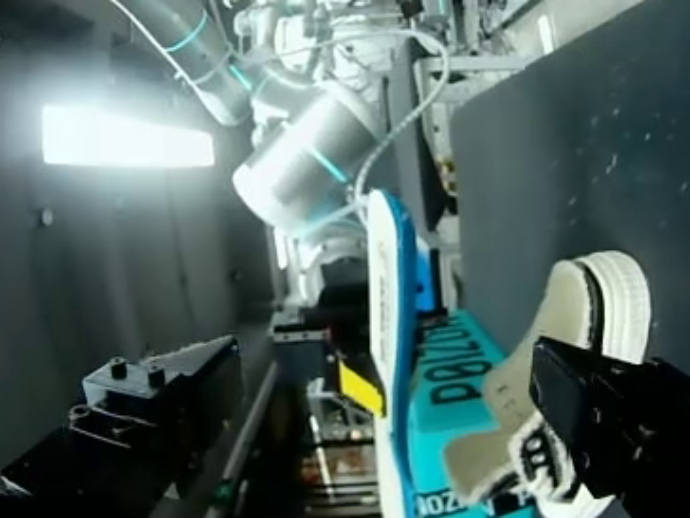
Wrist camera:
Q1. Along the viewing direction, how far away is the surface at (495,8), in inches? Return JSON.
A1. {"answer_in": 72.1}

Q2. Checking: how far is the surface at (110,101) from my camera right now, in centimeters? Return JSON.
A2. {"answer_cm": 266.7}

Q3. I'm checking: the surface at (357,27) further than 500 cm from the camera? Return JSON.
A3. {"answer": false}

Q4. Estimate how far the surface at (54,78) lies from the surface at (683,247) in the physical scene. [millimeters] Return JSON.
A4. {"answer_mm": 3095}

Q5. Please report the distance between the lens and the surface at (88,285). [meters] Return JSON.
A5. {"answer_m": 2.742}

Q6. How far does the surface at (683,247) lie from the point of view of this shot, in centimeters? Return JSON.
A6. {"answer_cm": 17.1}

